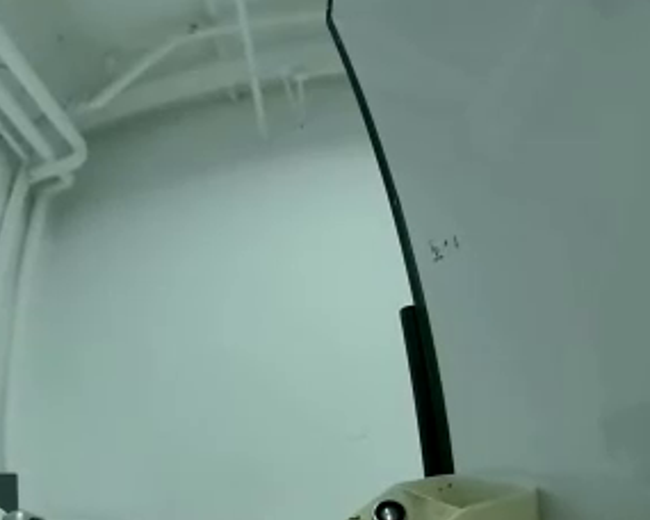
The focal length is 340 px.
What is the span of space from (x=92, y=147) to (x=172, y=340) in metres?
1.73

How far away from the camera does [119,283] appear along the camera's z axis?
1.73 meters

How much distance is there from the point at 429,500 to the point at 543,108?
240 mm

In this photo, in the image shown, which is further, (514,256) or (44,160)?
(44,160)

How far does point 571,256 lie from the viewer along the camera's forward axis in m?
0.16

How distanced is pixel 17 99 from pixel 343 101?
2012mm

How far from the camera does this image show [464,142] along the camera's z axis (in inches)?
10.38

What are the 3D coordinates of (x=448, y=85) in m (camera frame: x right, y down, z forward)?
(0.097, -0.141, 0.278)

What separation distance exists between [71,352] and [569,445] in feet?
6.72

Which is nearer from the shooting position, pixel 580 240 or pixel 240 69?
pixel 580 240

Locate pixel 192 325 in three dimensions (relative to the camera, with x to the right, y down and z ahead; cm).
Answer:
(-65.8, 30.1, 162.6)

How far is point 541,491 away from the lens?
156 mm

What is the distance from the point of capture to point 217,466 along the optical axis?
1.30 meters

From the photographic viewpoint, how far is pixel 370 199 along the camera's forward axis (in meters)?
2.05

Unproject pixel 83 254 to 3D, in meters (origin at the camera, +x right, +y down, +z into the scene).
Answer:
(-1.423, -0.118, 1.824)

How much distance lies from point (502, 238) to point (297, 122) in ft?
7.67

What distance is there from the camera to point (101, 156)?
2.23 metres

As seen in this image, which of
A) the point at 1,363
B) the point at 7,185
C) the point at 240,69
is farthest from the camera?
the point at 240,69

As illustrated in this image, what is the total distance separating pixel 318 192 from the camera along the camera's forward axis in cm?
206.2

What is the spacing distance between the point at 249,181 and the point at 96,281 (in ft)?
3.48

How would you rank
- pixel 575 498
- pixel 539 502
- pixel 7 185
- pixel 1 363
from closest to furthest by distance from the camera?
pixel 575 498 → pixel 539 502 → pixel 1 363 → pixel 7 185

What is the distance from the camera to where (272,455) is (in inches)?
52.87

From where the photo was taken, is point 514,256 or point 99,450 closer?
point 514,256
